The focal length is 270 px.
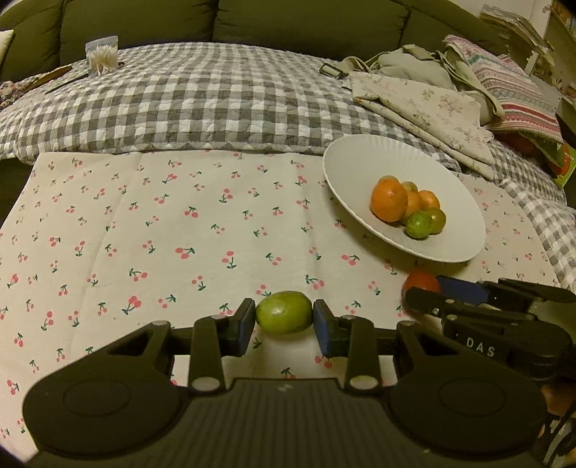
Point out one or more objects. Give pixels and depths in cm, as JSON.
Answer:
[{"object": "small green fruit", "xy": [283, 311], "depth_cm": 14.3}, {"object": "toothpick holder", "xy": [103, 54], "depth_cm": 32.8}, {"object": "cherry-print cloth", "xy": [162, 223], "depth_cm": 23.6}]

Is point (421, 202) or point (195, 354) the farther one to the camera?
point (421, 202)

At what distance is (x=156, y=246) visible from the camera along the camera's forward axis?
8.75 inches

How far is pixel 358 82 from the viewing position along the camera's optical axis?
40.0 cm

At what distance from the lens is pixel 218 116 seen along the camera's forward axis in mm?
305

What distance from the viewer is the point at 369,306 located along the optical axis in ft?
0.709

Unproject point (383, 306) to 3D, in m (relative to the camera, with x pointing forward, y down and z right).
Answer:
(0.218, 0.056, 0.086)

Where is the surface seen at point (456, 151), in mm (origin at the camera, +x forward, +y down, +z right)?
(373, -156, 296)

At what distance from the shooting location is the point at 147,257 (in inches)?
8.40

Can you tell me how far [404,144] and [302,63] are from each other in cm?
38.6

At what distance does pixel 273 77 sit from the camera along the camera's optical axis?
36.3cm

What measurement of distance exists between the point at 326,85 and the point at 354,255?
31.9 cm

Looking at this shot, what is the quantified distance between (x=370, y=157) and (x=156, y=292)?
0.291 meters

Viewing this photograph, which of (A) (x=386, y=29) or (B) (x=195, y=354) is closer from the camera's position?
(B) (x=195, y=354)

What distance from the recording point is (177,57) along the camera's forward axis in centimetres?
45.0

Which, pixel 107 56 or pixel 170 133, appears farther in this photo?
pixel 107 56

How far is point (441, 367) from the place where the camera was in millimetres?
60

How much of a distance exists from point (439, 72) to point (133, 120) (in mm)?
684
